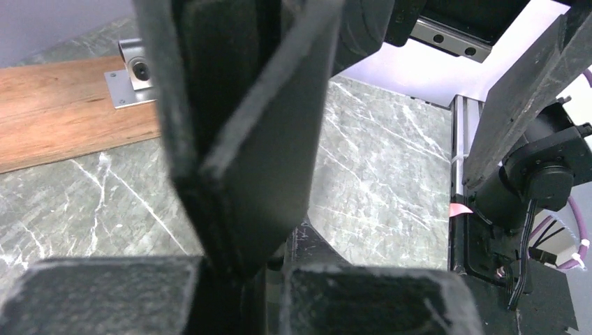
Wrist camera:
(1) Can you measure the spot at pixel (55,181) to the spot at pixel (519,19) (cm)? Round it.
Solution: Approximately 70 centimeters
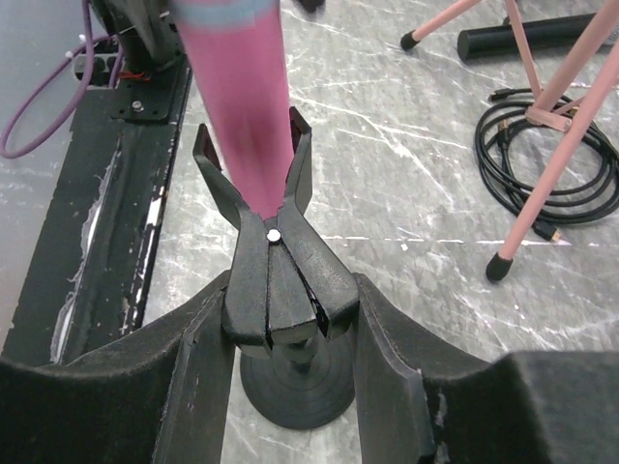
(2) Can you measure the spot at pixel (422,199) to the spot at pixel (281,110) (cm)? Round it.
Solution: Approximately 34 centimeters
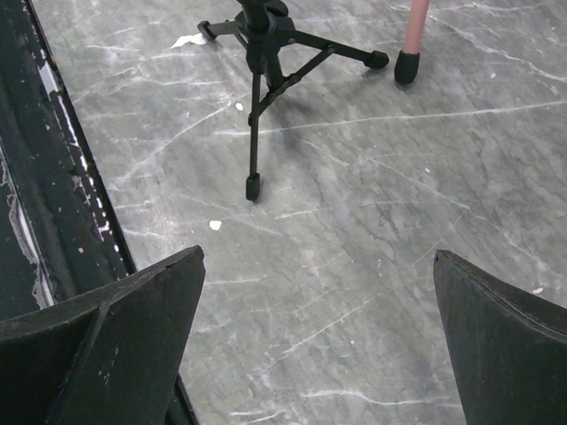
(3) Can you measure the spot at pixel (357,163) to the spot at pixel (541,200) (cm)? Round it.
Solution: Approximately 15 centimeters
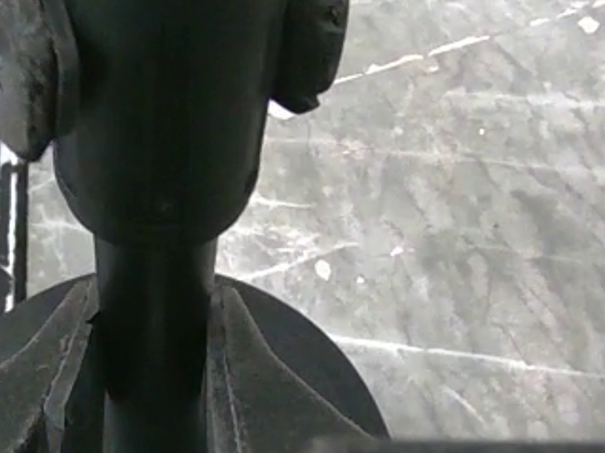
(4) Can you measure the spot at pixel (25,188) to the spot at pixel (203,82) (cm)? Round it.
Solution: Approximately 32 centimeters
